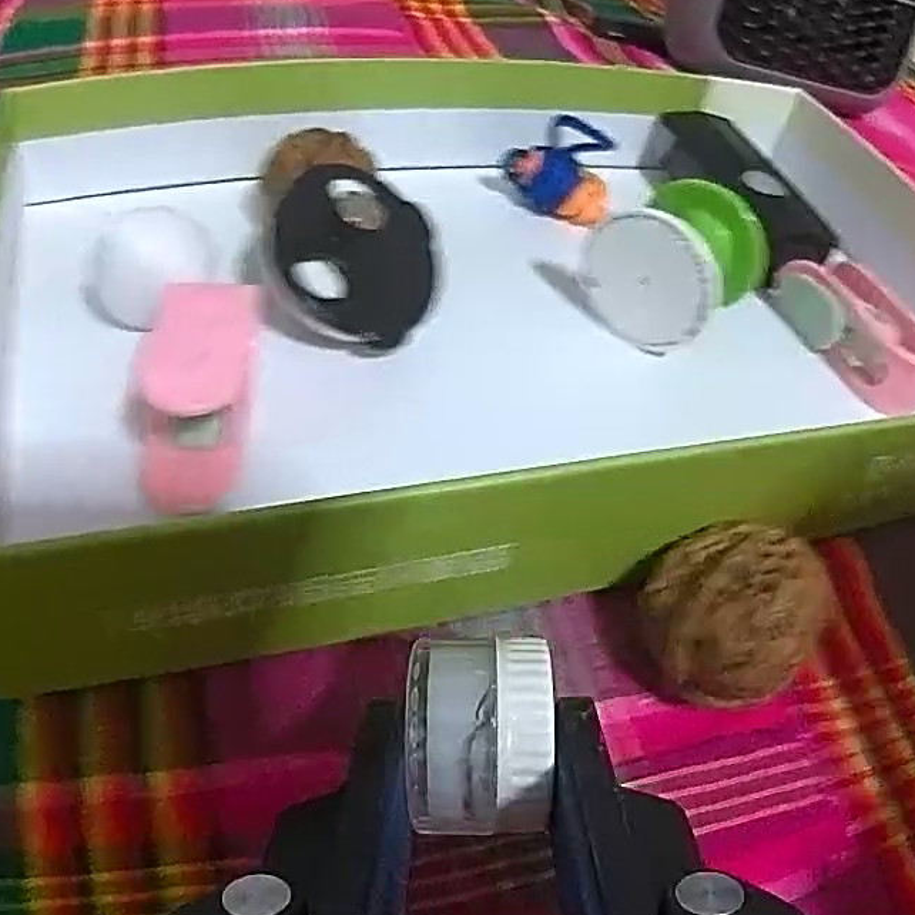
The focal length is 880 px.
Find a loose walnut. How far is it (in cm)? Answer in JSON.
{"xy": [734, 614], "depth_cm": 12.7}
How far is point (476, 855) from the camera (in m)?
0.120
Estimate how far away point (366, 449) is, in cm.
16.5
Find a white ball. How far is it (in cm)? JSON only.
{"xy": [146, 262], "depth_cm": 16.2}
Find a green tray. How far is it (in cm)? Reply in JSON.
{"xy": [250, 590], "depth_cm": 11.7}
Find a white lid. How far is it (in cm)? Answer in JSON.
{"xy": [481, 736], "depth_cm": 10.4}
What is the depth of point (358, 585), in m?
0.125
